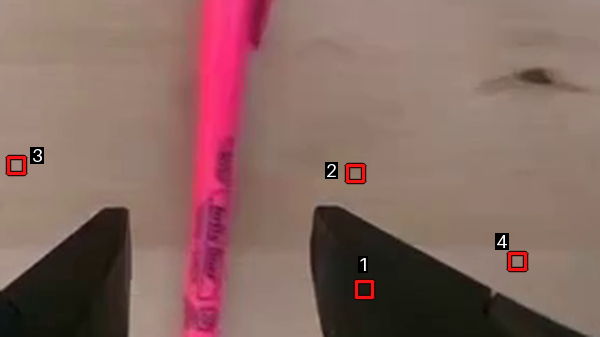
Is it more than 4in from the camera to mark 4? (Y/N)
Y
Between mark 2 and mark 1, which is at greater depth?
That's mark 2.
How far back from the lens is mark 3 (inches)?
Close to 6.4in.
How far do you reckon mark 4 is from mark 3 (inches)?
roughly 5.2in
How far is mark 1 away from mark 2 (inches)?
Best guess: 3.6in.
